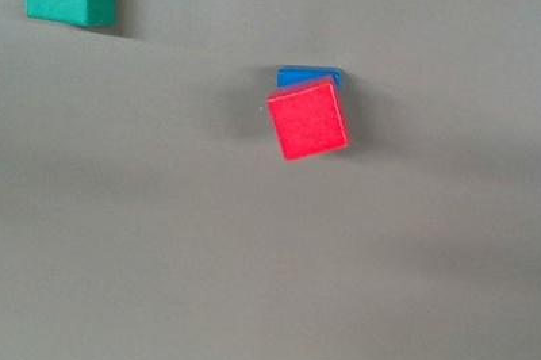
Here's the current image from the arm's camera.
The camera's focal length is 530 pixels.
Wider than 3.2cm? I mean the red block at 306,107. yes
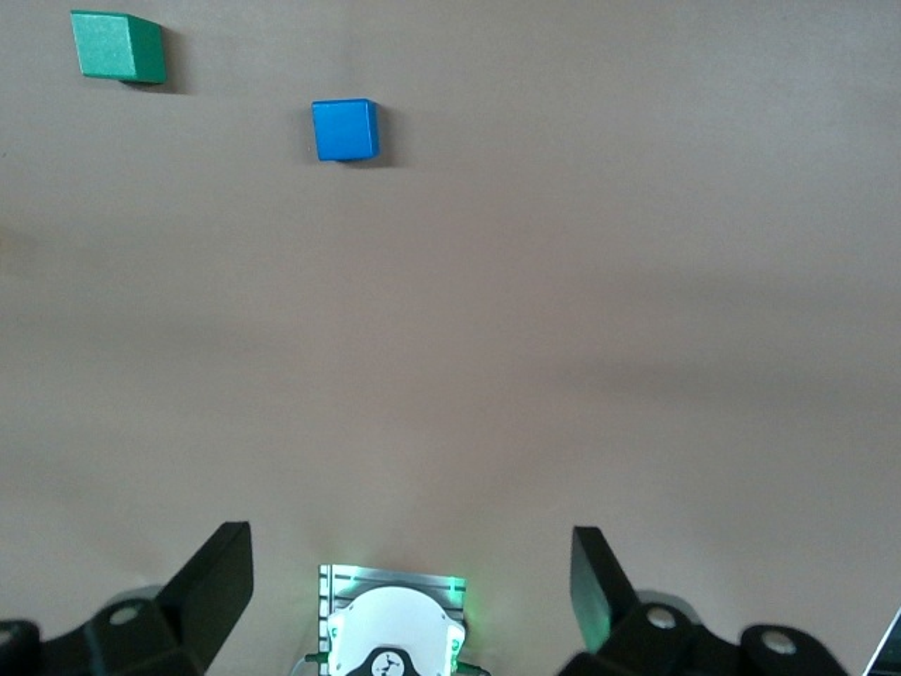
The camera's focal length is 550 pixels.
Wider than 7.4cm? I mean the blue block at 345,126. no
